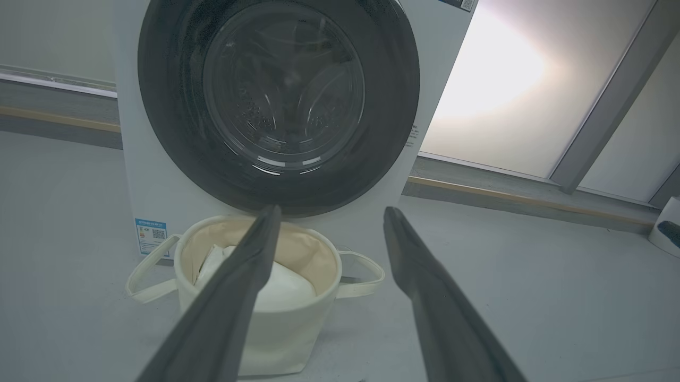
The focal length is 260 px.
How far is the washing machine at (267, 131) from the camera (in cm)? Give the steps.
Real size ~ 59.9 cm
Opposite edges: (121, 131), (425, 131)
Apparent size = 425 - 121 = 304 px
Distance = focal length * real size / apparent size = 260 * 59.9 / 304 = 51.2 cm
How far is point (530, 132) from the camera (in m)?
1.671
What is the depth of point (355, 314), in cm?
67.4
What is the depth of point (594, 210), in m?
1.572
